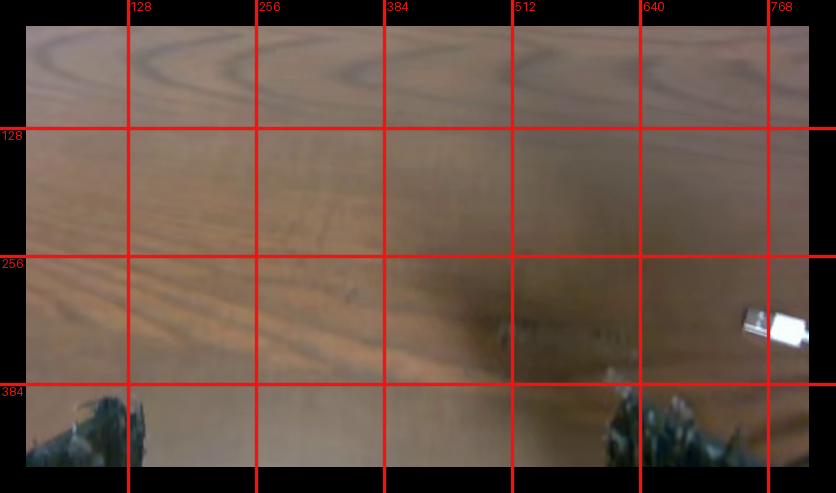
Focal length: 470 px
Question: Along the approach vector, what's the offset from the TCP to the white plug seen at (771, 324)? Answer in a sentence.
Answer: To be level with the white plug seen at (771, 324), the gripper must still advance 6.6 inches.

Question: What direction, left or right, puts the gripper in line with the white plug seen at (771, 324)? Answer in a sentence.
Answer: The lateral correction needed for the white plug seen at (771, 324) is to the right.

